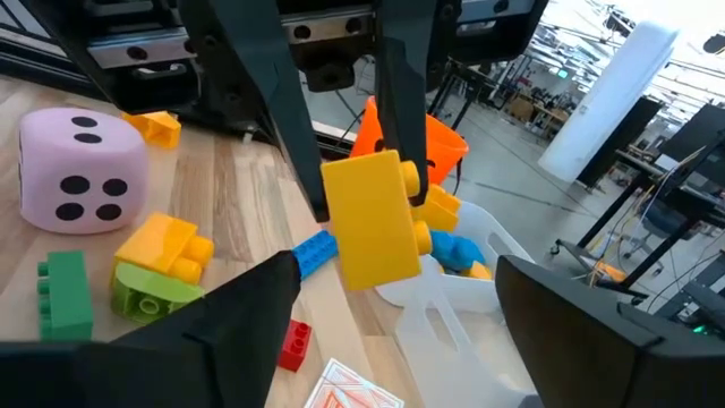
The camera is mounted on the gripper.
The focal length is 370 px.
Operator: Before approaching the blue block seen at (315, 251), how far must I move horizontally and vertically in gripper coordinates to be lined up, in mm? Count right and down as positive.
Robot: -63, 134
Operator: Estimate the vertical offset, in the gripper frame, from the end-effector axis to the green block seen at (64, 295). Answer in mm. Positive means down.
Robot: 75
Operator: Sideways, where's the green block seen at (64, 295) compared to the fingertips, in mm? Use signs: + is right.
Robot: -195
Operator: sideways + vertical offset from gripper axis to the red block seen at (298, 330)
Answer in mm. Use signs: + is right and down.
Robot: -62, 138
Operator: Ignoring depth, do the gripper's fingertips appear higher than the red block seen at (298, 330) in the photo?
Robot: yes
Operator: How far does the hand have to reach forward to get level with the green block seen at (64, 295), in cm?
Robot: 9.5
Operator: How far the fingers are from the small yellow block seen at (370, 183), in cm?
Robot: 3.2
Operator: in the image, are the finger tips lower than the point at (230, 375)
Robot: no
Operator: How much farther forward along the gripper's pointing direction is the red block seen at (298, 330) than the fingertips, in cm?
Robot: 14.1
